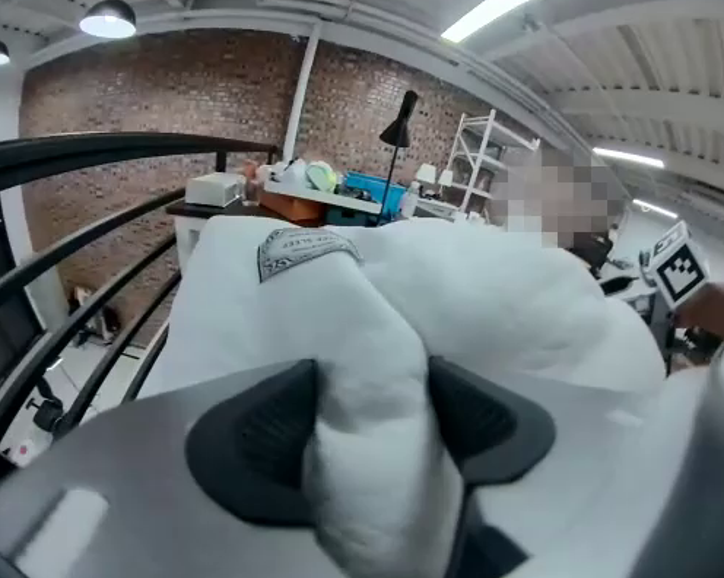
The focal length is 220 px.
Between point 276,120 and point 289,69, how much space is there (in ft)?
2.12

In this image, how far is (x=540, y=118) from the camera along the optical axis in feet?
7.60

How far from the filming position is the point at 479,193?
7.777 ft

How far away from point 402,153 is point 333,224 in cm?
244.8

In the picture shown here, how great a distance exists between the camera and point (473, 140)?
2466mm

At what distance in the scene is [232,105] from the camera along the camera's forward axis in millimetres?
1842

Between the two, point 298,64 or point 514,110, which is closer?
point 298,64

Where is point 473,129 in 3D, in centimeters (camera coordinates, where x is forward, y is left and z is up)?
(228.3, -151.5, 209.6)

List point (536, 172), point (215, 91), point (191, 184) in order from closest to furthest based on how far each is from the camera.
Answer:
point (191, 184), point (215, 91), point (536, 172)

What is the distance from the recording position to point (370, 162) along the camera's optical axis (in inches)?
98.77

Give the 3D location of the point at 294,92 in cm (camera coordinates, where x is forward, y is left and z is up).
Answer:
(190.2, 81.7, 225.1)

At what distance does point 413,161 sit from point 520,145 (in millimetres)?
1517

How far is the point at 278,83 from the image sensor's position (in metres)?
1.81

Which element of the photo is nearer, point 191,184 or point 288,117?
point 191,184

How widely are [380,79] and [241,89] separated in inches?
66.56

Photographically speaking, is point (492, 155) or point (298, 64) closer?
point (298, 64)

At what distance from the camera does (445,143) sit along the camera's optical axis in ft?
8.21

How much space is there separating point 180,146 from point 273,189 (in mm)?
450

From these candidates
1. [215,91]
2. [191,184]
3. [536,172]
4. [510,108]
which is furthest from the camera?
[536,172]

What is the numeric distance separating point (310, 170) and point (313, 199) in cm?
10.6

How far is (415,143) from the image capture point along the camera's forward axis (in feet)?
8.05

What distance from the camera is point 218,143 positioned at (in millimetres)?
841

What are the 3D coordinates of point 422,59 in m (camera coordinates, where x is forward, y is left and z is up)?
(1.798, -0.761, 2.814)
